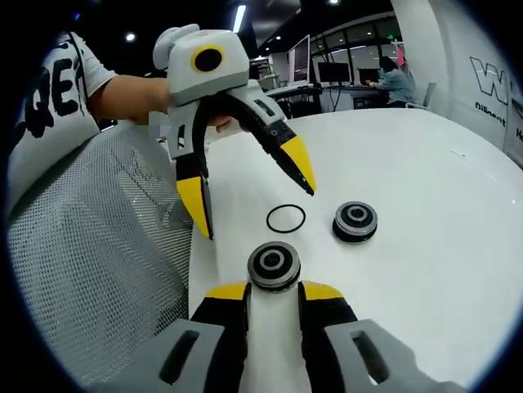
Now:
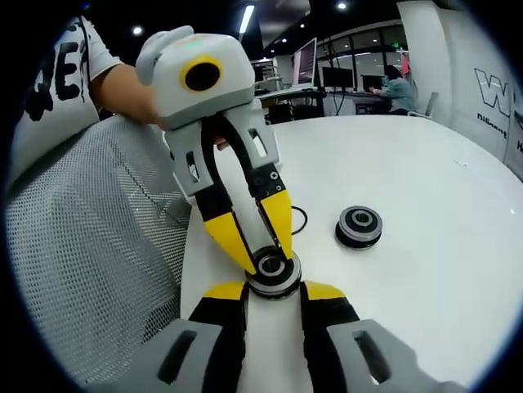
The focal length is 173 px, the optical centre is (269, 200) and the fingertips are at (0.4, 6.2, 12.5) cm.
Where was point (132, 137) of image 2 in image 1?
[134, 145]
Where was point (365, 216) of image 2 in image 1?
[360, 211]
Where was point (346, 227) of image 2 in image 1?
[342, 222]
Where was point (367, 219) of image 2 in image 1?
[362, 214]
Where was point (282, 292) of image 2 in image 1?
[282, 285]
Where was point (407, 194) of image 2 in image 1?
[402, 187]
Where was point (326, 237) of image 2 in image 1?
[323, 233]
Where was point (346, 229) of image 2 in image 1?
[342, 225]
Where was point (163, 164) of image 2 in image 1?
[165, 169]
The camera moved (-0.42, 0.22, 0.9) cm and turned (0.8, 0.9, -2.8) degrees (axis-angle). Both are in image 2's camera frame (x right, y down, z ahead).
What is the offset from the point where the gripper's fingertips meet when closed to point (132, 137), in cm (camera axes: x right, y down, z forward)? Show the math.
In image 1: (134, 145)
Lens distortion: too large to triangulate
Depth by eye ≈ 18.5 cm
Right of the camera ≈ -20.4 cm
Down from the camera ≈ -9.3 cm
Offset = (right, down, depth) − fingertips = (-20.4, -9.3, 18.5) − (0.4, 6.2, 12.5) = (-20.8, -15.5, 6.0) cm
Would the fingertips close on that exact spot? no
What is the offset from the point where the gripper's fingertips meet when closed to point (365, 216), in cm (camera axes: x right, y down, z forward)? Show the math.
In image 1: (360, 211)
Lens distortion: too large to triangulate
Depth by eye ≈ 13.7 cm
Right of the camera ≈ 8.6 cm
Down from the camera ≈ 1.4 cm
Offset = (right, down, depth) − fingertips = (8.6, 1.4, 13.7) − (0.4, 6.2, 12.5) = (8.2, -4.8, 1.2) cm
Would the fingertips close on that exact spot? no
